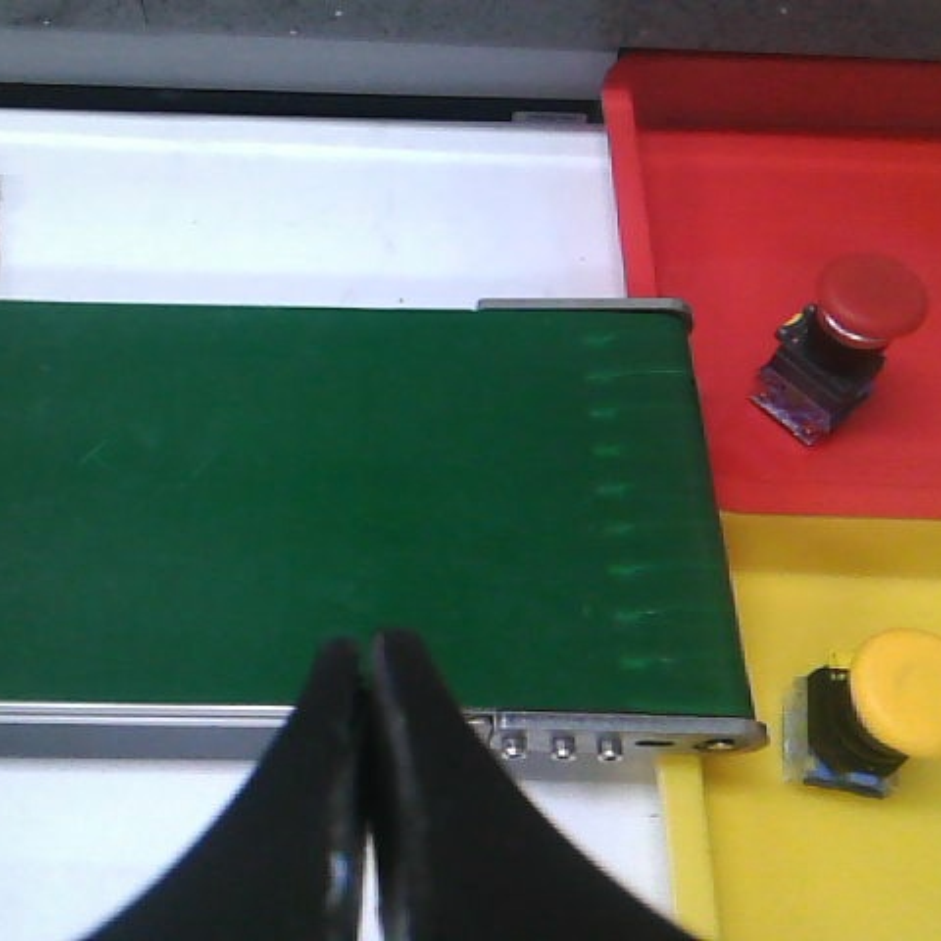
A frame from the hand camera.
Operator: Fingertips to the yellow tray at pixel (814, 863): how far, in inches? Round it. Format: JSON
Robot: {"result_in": 11}
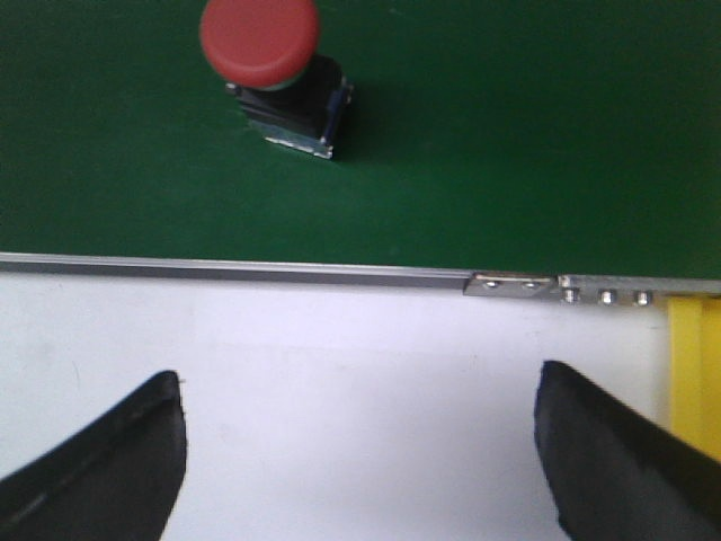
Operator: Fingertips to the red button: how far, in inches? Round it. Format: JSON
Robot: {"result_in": 4}
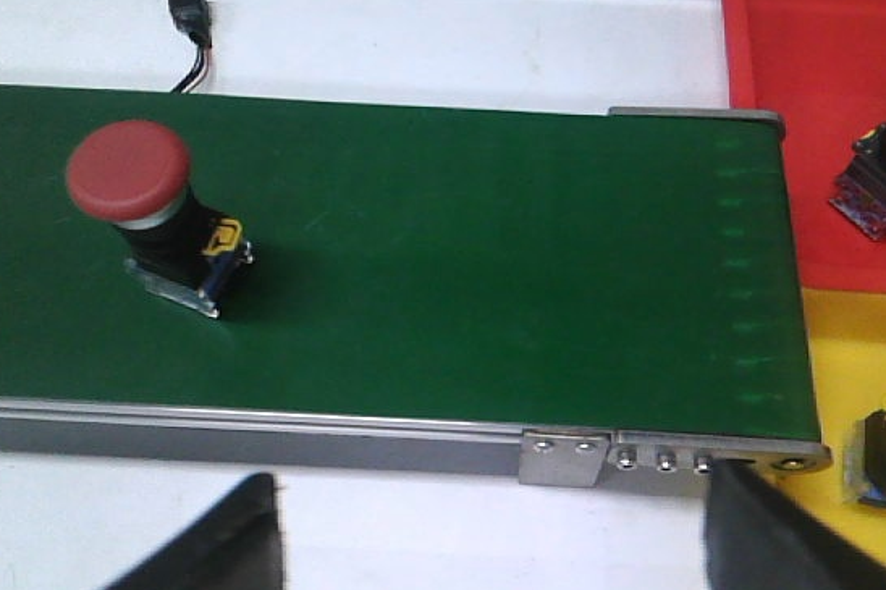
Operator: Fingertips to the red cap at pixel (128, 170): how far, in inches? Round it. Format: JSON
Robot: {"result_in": 8}
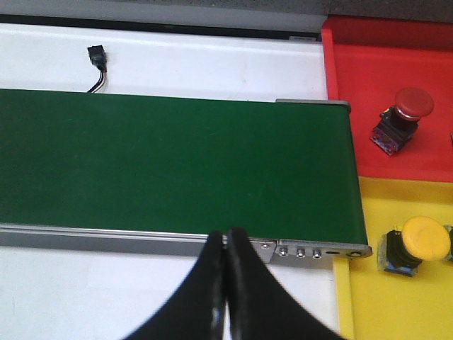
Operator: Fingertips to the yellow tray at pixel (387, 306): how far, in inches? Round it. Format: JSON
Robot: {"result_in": 11}
